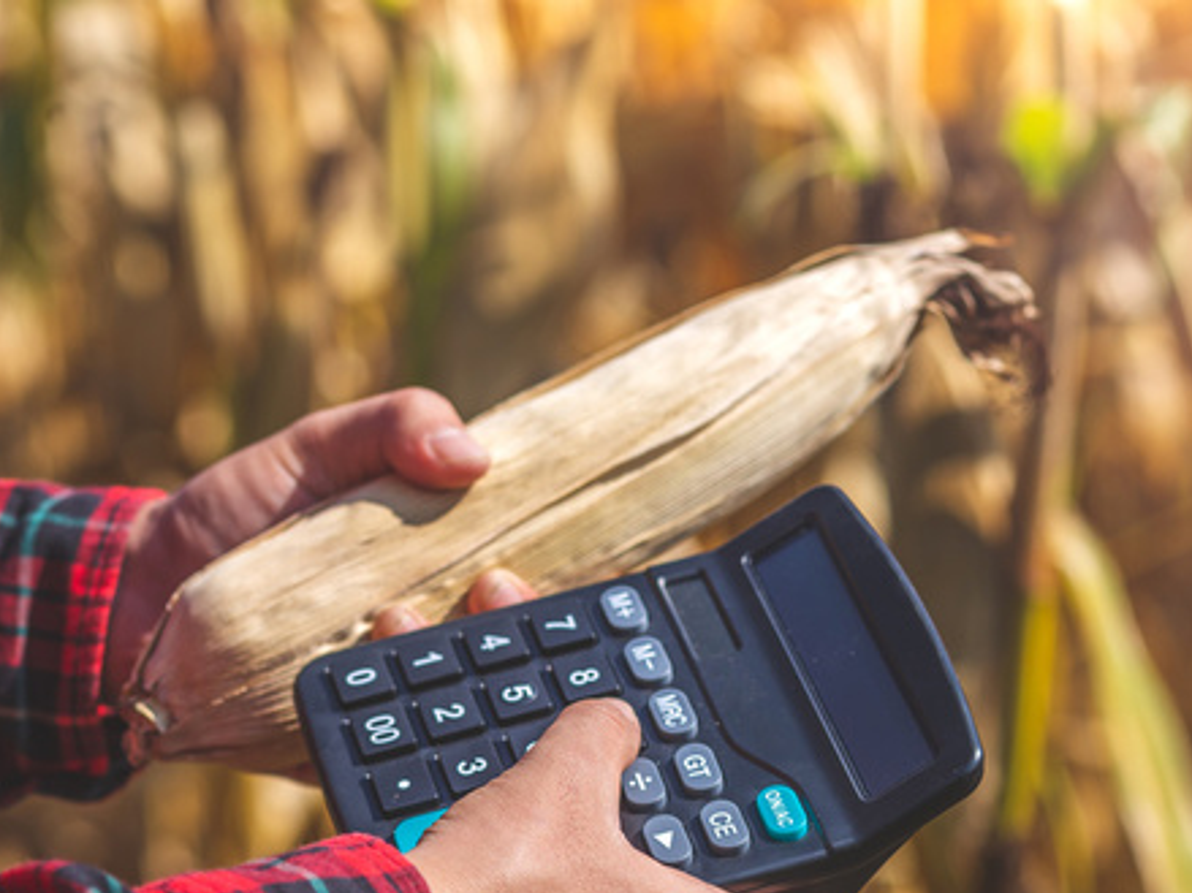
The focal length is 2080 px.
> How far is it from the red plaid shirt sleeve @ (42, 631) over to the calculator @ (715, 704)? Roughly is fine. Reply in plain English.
Approximately 192 millimetres.
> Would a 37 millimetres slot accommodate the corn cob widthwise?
No
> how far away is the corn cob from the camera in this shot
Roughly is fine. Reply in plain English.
It's roughly 544 millimetres from the lens.
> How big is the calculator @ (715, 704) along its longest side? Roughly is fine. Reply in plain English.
Roughly 156 millimetres.
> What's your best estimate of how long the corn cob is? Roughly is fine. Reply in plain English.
close to 259 millimetres
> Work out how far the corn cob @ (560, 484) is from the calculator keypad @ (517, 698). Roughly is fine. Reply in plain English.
79 millimetres
